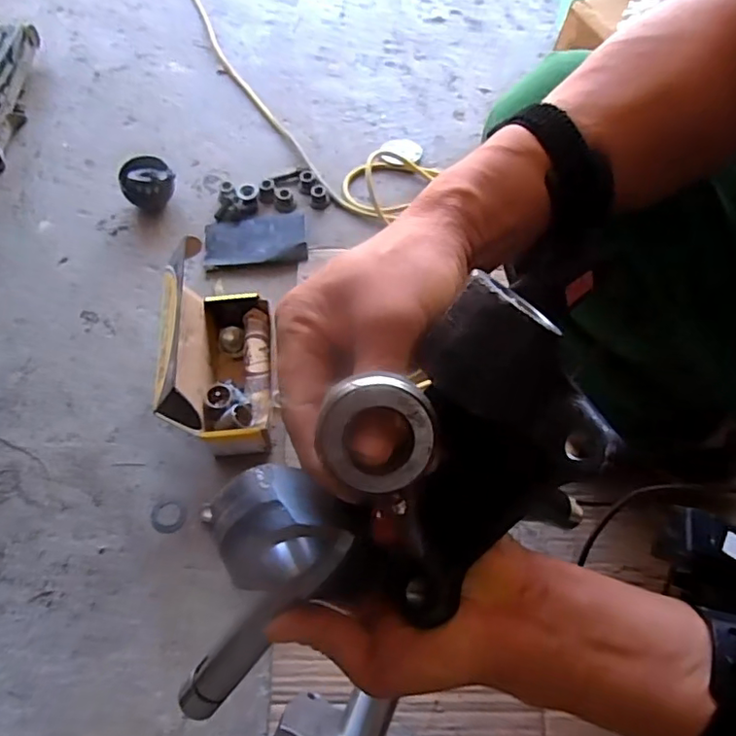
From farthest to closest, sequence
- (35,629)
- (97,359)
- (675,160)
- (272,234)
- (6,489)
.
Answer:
(272,234) → (97,359) → (6,489) → (35,629) → (675,160)

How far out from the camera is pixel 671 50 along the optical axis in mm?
292

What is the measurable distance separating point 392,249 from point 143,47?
942 mm

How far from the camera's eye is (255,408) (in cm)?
63.8

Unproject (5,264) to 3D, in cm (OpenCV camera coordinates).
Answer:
(-48.4, -13.6, 77.1)

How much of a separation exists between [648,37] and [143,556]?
0.608 meters

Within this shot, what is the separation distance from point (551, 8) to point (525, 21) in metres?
0.054

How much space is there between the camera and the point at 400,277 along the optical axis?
24.6cm

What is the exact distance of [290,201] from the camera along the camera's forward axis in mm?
817

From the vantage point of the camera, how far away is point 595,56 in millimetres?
307

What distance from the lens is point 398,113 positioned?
918 mm

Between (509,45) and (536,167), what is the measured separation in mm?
862

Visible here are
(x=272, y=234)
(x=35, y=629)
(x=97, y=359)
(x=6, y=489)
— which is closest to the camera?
(x=35, y=629)

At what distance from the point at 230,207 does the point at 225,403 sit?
1.006ft

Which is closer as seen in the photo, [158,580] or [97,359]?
[158,580]

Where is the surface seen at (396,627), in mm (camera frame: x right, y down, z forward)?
(13, 123, 268)

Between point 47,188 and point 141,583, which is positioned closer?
point 141,583

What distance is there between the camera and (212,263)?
2.526ft

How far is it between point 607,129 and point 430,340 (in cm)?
15.3

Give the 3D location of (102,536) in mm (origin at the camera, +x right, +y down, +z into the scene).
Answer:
(-286, 182, 610)

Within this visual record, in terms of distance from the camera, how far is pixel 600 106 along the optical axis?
0.294 meters

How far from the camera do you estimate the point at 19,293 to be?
0.752 meters
